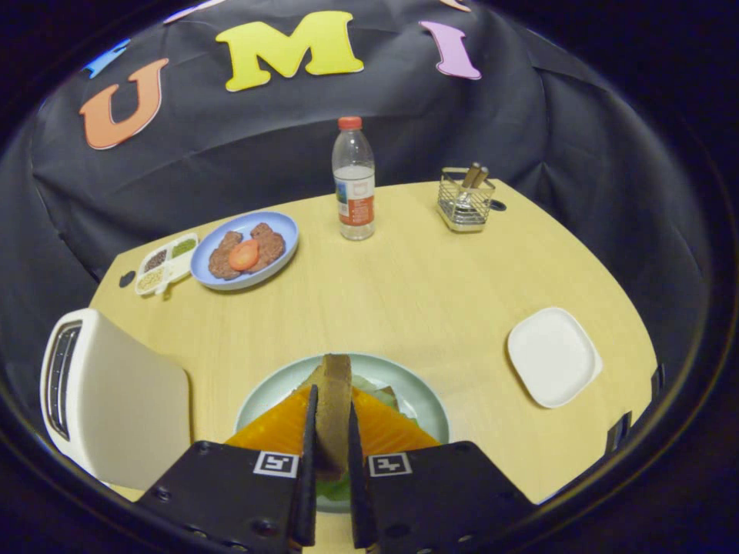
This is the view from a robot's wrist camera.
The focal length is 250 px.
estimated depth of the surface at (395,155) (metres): 0.65
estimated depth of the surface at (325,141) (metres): 0.56
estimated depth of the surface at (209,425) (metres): 0.19
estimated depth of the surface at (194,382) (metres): 0.23
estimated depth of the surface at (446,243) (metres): 0.43
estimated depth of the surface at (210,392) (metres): 0.22
